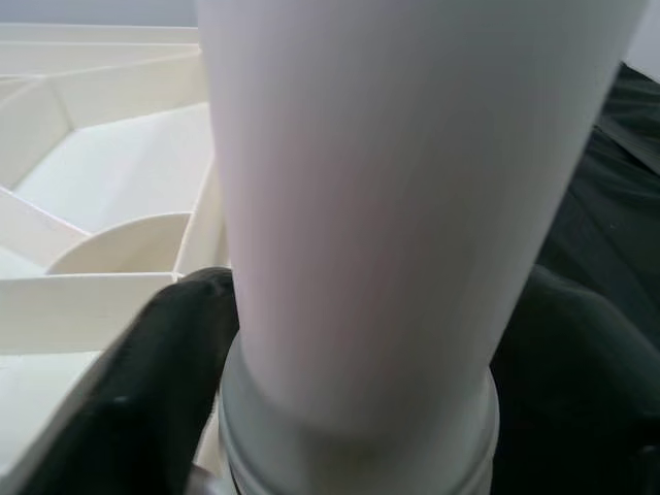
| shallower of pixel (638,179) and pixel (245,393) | pixel (245,393) |
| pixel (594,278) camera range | 7.4 in |
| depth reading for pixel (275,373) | 2.3 in |
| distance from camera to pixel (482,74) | 1.6 in |
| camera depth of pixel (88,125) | 11.4 in |
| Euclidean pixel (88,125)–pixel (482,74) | 12.3 in |
